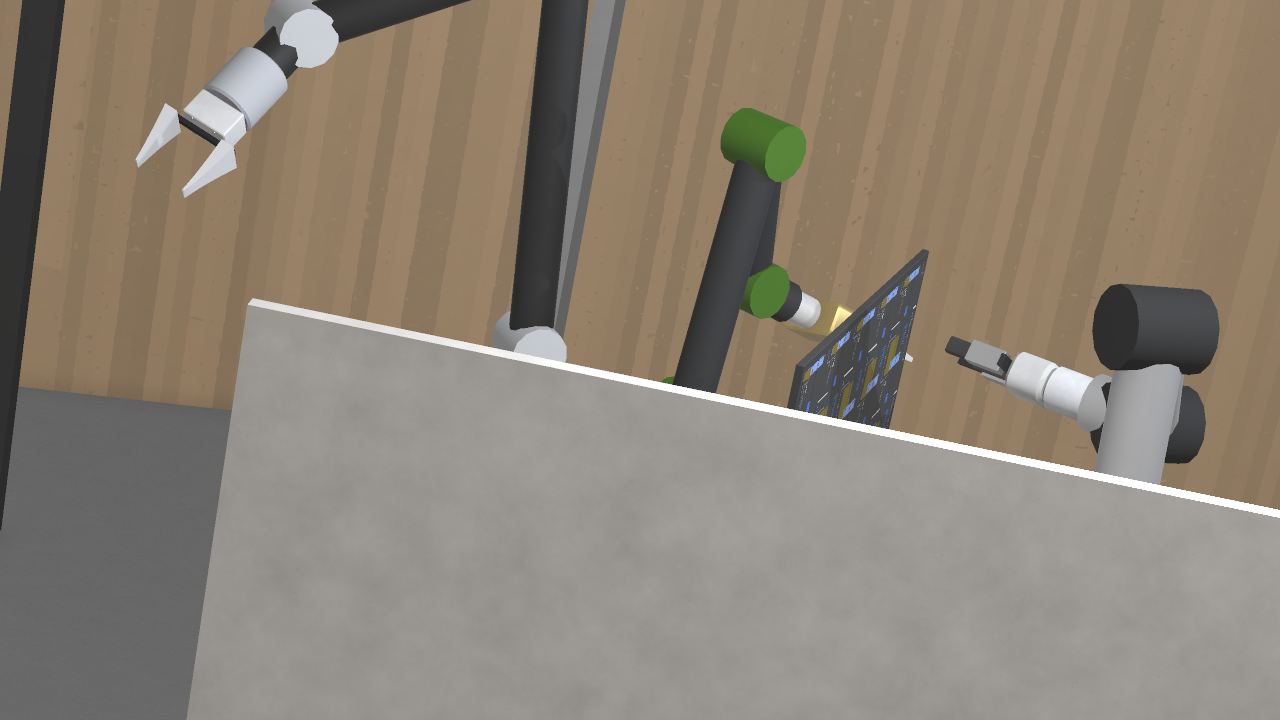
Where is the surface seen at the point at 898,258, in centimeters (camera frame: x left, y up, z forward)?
(-58.9, 23.1, 628.9)

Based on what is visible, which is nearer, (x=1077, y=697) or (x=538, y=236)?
(x=1077, y=697)

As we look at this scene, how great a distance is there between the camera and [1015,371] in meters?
3.15

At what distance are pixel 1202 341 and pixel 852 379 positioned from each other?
35.8 centimetres

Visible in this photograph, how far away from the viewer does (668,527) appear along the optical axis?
7.797ft

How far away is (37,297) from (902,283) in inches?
133.32

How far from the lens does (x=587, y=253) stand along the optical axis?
615.9 cm

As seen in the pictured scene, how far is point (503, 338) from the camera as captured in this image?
137.40 inches

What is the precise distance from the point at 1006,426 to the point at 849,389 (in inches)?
144.77

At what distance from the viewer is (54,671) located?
15.705 feet

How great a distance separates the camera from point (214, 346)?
608.6 cm

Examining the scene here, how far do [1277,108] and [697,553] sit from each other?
4.25m

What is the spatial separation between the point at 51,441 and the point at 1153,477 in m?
3.42

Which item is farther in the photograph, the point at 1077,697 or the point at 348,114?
the point at 348,114

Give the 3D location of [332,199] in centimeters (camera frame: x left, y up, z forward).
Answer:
(67.0, 35.0, 601.7)

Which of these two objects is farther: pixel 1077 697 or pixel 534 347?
pixel 534 347

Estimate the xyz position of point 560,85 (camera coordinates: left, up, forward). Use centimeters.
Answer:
(9.7, 33.4, 336.0)

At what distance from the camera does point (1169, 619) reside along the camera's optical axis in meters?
2.36

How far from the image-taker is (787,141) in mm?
3250

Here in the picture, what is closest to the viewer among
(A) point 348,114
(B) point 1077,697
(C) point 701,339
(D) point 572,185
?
(B) point 1077,697

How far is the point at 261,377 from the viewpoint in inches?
93.33

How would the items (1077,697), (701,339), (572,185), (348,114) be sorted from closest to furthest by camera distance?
(1077,697) → (701,339) → (572,185) → (348,114)

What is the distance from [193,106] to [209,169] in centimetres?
8.7
